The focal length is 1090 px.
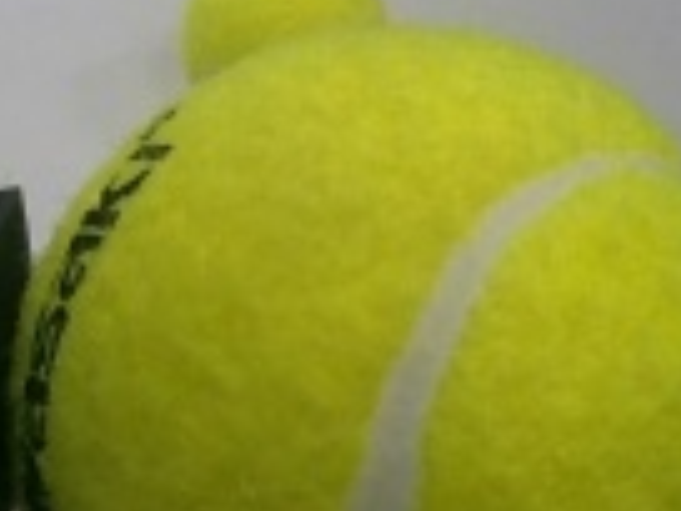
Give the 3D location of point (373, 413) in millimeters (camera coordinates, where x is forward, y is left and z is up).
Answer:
(60, -2, -9)

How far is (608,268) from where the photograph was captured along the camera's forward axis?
65mm

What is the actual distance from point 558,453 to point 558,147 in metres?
0.020

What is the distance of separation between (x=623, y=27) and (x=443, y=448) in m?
0.436

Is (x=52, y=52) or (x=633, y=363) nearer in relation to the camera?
(x=633, y=363)

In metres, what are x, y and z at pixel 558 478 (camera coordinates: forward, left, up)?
(0.061, -0.012, -0.013)

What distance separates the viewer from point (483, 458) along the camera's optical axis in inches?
2.36

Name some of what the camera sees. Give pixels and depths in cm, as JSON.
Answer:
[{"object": "tennis ball", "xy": [413, 423], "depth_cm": 5.9}]

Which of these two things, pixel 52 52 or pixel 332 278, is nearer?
pixel 332 278

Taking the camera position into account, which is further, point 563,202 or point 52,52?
point 52,52

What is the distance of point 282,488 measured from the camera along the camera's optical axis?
6.0 centimetres

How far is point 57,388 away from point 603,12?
1.437ft

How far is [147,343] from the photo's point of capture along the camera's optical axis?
65mm

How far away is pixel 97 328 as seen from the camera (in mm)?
68

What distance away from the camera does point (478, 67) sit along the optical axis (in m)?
0.074

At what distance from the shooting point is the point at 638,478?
63 mm

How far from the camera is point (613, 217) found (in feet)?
0.219
